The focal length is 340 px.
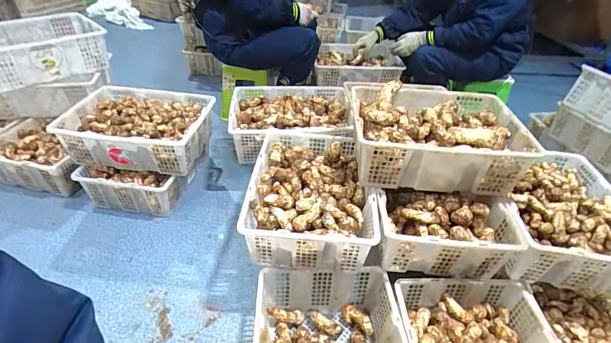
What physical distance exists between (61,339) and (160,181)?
0.976m

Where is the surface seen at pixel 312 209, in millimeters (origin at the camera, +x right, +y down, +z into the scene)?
(20, 102, 910)

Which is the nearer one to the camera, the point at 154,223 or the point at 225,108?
the point at 154,223

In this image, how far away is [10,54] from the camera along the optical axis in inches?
43.90

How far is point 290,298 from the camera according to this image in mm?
972

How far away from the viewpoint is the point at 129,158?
1.111 meters

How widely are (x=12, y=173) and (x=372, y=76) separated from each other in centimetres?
150.7

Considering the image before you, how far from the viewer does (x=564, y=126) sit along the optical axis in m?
1.452

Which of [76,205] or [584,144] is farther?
[584,144]

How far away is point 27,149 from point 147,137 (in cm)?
52.2

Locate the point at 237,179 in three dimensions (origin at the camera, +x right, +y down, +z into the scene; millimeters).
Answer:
(-270, 33, 1362)

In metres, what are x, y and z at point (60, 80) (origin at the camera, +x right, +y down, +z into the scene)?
(-0.886, -0.329, 1.237)

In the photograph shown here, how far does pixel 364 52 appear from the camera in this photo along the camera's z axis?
65.37 inches

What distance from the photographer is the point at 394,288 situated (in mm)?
905

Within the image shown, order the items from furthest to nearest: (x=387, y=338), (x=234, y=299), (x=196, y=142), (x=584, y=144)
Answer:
(x=584, y=144), (x=196, y=142), (x=234, y=299), (x=387, y=338)

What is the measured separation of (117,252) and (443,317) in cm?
99.6

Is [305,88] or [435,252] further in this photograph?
[305,88]

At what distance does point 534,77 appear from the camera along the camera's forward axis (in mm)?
2223

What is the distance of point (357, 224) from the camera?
2.998 ft

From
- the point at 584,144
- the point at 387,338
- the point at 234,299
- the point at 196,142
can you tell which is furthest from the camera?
the point at 584,144

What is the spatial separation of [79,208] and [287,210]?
0.795 m

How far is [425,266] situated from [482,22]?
110.5cm

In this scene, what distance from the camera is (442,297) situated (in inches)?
36.10
